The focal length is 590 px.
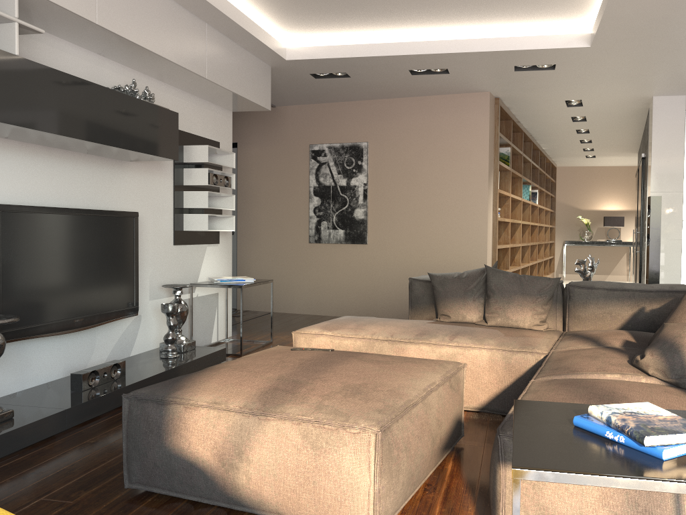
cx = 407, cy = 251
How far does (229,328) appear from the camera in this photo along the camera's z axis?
5505mm

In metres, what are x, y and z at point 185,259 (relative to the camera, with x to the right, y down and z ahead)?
(-1.80, 0.06, 4.75)

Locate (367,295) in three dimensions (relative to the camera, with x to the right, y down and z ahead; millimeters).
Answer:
(-466, 504, 6793)

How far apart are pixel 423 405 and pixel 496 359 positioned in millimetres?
1021

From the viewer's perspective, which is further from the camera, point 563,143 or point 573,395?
point 563,143

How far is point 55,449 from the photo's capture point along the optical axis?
8.68 ft

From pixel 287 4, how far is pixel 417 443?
3548 millimetres

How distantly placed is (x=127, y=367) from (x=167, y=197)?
1.37 m

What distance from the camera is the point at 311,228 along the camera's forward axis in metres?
6.99

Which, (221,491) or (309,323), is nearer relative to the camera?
(221,491)

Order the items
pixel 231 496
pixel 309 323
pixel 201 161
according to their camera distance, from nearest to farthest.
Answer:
pixel 231 496
pixel 201 161
pixel 309 323

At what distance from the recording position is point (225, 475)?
2009 mm

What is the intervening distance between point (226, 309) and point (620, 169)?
10.0m

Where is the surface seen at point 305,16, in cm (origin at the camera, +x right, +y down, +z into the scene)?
(-80, -185, 465)

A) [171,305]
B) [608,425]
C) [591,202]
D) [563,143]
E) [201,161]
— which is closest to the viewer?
[608,425]

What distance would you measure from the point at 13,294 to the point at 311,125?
4444 millimetres

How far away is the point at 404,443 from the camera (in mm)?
2005

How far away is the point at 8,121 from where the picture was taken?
2.64 metres

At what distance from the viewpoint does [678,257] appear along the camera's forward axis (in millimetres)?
6363

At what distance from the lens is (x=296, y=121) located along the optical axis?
23.1 feet

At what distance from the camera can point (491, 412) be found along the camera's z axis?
10.5 ft

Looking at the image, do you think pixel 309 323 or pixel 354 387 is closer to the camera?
pixel 354 387

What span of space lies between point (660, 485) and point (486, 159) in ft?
17.8
